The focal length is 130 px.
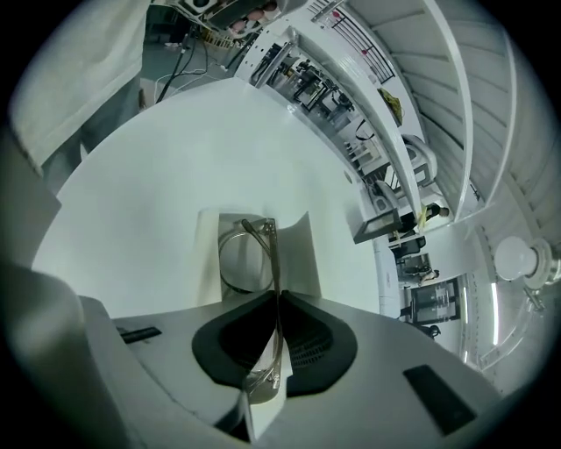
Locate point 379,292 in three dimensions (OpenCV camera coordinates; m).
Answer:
(0.607, 0.425, 0.654)

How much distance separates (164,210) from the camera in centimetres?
9.4

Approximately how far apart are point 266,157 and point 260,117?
138mm

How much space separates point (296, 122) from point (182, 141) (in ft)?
1.234

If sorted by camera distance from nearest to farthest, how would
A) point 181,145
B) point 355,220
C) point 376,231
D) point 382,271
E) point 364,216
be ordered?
point 181,145
point 376,231
point 355,220
point 364,216
point 382,271

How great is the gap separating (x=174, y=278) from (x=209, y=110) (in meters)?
0.246

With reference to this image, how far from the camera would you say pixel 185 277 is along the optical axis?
9.0cm

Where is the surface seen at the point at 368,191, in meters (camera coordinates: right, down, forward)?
(0.975, -0.359, 1.294)

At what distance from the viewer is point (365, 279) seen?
26.5 cm

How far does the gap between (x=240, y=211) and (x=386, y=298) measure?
993 mm

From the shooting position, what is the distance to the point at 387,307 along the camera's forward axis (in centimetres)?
61.4

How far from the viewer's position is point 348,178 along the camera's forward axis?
17.83 inches

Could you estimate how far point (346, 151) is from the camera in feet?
10.988

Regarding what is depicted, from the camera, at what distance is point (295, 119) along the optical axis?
1.230 feet

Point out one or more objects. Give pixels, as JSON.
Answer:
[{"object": "glasses", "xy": [247, 255]}]

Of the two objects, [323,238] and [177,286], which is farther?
[323,238]

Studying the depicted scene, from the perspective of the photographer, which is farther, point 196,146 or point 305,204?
point 305,204

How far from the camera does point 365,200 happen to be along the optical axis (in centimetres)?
107.0
